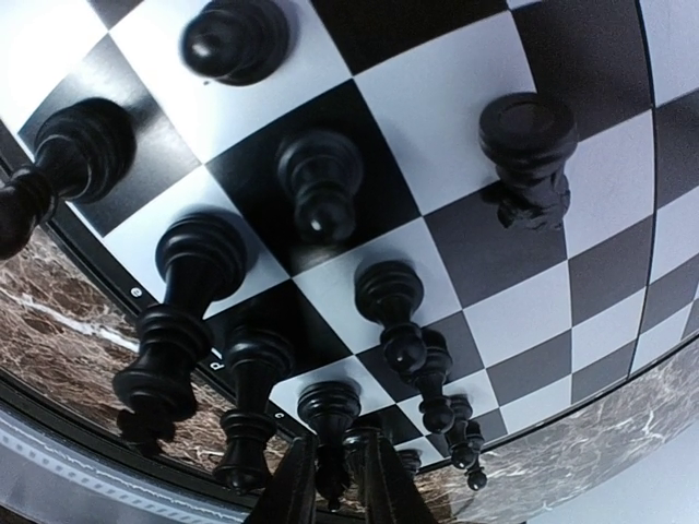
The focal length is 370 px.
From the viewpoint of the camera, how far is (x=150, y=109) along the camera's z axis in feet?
0.190

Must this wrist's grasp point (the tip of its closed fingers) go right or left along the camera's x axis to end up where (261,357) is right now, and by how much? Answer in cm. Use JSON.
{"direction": "left", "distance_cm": 1.9}

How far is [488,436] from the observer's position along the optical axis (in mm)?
144

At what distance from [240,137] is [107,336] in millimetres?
96

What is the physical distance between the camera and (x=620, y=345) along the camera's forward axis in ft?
0.377

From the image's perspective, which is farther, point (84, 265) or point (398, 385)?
point (398, 385)

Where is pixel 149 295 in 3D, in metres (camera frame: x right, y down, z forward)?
(-0.047, 0.008, 0.083)

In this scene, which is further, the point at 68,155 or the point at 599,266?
the point at 599,266

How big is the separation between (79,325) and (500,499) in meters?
0.350

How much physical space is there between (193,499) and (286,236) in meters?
0.236

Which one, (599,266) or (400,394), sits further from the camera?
(400,394)

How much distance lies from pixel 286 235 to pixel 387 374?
56mm

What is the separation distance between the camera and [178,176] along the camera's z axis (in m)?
0.066

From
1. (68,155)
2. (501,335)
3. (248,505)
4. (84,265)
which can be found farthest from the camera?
(248,505)

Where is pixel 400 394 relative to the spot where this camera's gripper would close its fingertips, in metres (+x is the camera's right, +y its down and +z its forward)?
(0.019, -0.010, 0.021)

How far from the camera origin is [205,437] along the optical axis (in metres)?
0.158

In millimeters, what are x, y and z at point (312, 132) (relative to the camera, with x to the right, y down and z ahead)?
(-4, -22, 59)

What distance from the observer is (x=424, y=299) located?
0.295 ft

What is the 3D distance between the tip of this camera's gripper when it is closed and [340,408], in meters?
0.014

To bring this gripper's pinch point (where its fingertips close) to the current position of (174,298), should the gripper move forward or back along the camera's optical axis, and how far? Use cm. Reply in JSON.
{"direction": "back", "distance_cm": 3.3}

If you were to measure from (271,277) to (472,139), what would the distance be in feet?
0.168

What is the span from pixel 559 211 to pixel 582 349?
7.2 centimetres

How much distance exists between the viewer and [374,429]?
12.3 cm

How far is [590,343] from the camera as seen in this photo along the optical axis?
0.362 feet

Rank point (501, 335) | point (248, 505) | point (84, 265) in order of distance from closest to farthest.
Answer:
point (84, 265) → point (501, 335) → point (248, 505)

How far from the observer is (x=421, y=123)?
0.210 ft

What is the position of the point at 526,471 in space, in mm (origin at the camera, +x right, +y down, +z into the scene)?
(144, 160, 232)
